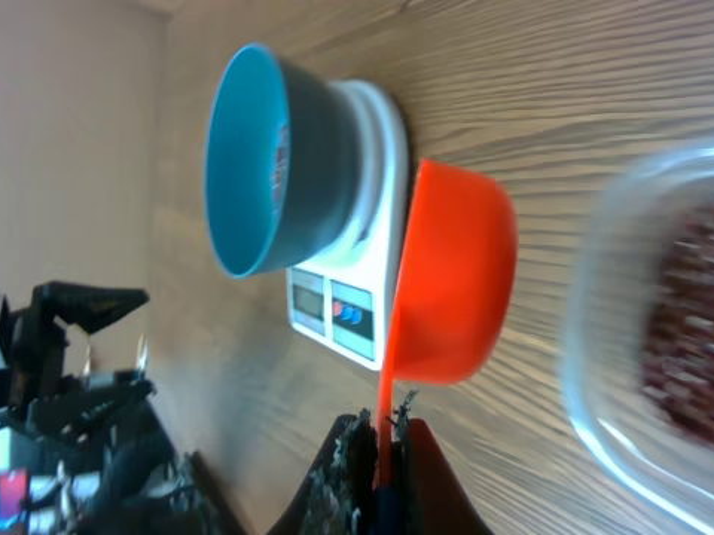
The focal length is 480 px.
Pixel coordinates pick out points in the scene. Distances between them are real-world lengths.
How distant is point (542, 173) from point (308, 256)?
173mm

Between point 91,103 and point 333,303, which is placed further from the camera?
point 91,103

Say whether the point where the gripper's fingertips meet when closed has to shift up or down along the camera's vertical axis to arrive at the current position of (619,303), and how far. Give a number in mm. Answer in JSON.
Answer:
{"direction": "up", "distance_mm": 21}

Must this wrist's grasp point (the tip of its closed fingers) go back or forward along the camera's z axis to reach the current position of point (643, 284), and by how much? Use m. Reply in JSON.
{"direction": "forward", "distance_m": 0.075}

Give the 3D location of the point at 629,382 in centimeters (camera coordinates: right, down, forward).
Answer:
(10.4, 4.4, 17.5)

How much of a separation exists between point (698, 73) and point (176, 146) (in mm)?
876

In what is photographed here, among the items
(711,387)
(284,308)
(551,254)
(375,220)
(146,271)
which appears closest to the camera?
(711,387)

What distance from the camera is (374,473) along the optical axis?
0.076 metres

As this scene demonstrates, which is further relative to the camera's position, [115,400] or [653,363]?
[115,400]

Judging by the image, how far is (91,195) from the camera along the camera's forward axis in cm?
102.3

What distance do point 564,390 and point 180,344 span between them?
30.20 inches

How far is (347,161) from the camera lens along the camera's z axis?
32.9 cm

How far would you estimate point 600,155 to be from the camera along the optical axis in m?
0.231

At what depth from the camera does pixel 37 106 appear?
3.051 ft

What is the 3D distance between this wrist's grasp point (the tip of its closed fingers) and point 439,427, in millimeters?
247

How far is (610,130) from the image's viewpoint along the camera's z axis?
0.744 ft

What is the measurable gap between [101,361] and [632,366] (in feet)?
3.778

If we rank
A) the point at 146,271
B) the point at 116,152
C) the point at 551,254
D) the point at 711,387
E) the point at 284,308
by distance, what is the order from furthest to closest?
the point at 146,271 → the point at 116,152 → the point at 284,308 → the point at 551,254 → the point at 711,387

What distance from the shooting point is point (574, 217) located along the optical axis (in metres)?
0.242

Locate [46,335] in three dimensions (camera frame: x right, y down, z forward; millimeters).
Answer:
(-259, 57, 424)

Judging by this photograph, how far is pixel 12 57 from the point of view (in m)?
0.886

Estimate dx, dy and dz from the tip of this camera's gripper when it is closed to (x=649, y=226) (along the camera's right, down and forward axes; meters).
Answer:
(0.094, -0.049, 0.065)

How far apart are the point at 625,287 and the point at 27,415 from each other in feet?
1.355

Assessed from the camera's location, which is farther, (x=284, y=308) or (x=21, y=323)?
(x=284, y=308)

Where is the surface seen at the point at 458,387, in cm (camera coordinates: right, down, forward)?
(6.7, 7.8, 31.1)

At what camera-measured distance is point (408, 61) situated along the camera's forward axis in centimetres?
35.8

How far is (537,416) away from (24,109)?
1034 mm
